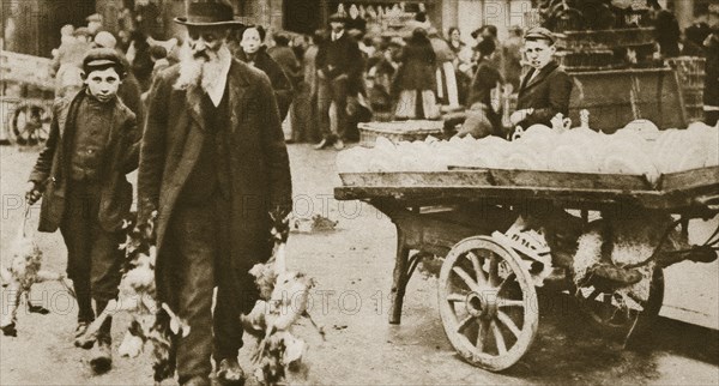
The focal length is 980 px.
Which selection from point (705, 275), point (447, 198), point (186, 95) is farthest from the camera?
point (705, 275)

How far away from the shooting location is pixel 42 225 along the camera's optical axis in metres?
6.43

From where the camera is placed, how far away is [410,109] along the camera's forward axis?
1781 centimetres

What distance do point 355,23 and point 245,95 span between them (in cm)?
1574

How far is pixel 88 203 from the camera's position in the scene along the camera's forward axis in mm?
6441

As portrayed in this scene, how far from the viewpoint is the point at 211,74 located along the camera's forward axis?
524 centimetres

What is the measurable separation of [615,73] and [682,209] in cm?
680

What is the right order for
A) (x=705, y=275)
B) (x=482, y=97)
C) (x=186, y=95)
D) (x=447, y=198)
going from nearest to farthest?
(x=186, y=95) → (x=447, y=198) → (x=705, y=275) → (x=482, y=97)

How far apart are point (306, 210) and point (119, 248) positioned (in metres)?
5.50

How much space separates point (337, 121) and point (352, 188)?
12.1m

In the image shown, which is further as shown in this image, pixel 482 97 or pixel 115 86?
pixel 482 97

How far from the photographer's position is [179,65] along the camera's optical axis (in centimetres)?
529

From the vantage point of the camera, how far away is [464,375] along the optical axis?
5.86 meters

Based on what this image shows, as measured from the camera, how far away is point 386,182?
250 inches

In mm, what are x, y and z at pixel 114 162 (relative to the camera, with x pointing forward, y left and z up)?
(6391, 1602, 200)

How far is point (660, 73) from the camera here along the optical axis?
1210 cm

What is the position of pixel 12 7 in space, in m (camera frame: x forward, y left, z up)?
(23.41, 8.30, 4.43)

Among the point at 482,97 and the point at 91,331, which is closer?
the point at 91,331

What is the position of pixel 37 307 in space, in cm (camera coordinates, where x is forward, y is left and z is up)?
(665, 219, -78)

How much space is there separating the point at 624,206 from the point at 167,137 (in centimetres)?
257

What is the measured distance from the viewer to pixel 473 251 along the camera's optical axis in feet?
19.8

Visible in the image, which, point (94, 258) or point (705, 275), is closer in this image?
point (94, 258)

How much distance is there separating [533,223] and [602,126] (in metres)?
6.50
